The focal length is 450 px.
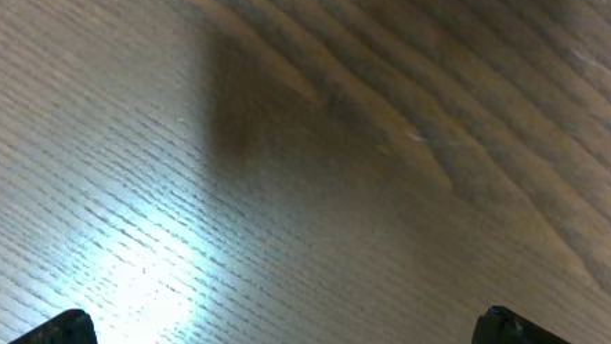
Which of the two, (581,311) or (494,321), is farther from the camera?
(581,311)

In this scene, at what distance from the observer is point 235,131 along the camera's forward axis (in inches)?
6.53

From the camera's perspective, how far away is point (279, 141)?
0.551 ft

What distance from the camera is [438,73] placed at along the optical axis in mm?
170

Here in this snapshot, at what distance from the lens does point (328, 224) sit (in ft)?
0.57

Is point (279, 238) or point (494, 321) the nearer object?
point (494, 321)

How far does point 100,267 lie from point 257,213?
64 mm

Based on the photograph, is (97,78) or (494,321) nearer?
(494,321)

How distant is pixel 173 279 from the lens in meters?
0.17

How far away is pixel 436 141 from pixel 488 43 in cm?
4.1

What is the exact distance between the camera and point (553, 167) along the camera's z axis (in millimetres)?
181

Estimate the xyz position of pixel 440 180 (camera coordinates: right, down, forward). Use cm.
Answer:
(5.2, 0.3, 17.7)

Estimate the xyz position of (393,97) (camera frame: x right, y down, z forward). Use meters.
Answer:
(0.033, -0.028, 0.170)

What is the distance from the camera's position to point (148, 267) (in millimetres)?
170

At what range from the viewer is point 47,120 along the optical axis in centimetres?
15.8

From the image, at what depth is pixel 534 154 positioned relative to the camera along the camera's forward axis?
179mm

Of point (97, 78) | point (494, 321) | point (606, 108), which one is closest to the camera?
point (494, 321)

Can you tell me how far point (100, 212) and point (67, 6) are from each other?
74 mm

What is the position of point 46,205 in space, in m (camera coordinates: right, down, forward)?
(-0.097, 0.012, 0.163)

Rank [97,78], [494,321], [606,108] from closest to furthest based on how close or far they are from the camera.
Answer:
[494,321], [97,78], [606,108]

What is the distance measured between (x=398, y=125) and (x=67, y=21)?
12.6cm

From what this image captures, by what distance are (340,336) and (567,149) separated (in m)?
0.12

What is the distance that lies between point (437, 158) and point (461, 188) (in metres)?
0.02
